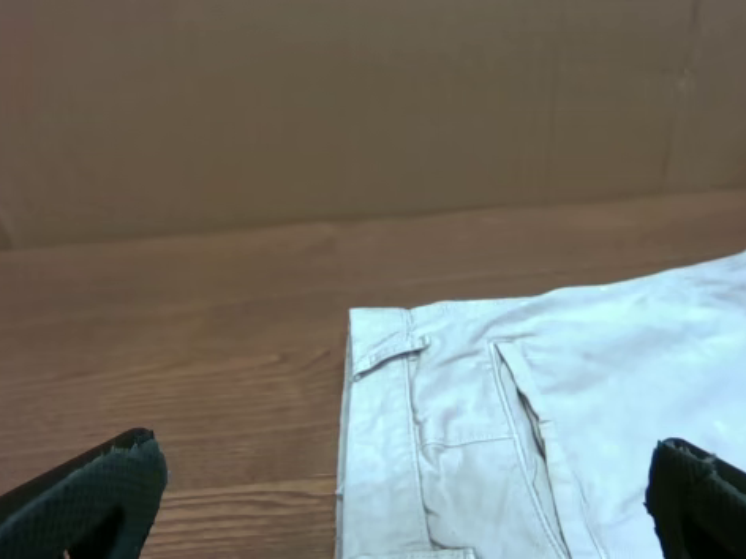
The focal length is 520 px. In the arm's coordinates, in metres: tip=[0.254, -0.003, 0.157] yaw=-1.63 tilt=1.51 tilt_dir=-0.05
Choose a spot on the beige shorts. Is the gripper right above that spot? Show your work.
Beige shorts: pixel (517, 395)
Where the gripper would land: below the picture
Gap right in the picture ≈ 0.061 m
Gap up in the picture ≈ 0.182 m
Picture right, in the arm's axes = (cos(yaw), sin(yaw)) = (cos(-1.63), sin(-1.63)) = (-0.059, -0.998)
Picture up, in the arm's axes = (-sin(yaw), cos(yaw)) = (0.998, -0.059)
Move = gap right · picture right + gap up · picture up = 0.061 · (-0.059, -0.998) + 0.182 · (0.998, -0.059) = (0.178, -0.072) m
New position = tip + move = (0.254, -0.003) + (0.178, -0.072) = (0.432, -0.075) m
Length of the move = √(0.178² + (-0.072)²) = 0.192 m
Lined up (within 0.02 m)? 0.192 ≥ 0.02, so no
